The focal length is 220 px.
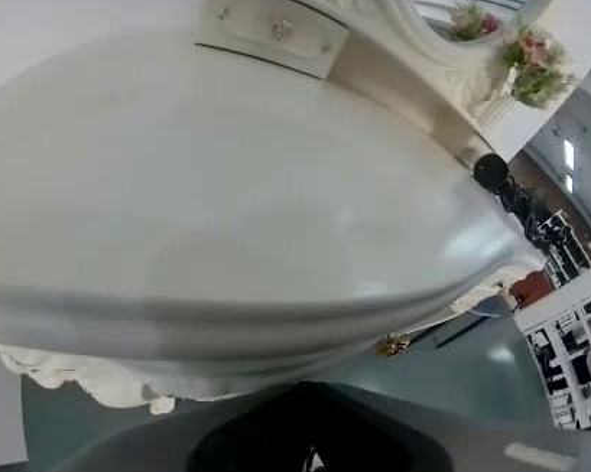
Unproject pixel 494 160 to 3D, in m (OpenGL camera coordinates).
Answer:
(0.388, 0.171, -0.341)

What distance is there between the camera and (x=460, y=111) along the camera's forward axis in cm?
36.3

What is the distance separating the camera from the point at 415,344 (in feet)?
3.203

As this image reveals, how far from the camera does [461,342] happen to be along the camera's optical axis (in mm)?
1037

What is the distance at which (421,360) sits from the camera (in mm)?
925

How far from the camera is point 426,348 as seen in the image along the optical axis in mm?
981

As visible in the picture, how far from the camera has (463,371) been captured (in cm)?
90.9

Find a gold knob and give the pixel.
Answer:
(390, 345)

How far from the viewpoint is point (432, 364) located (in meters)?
0.923

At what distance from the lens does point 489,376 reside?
2.681ft
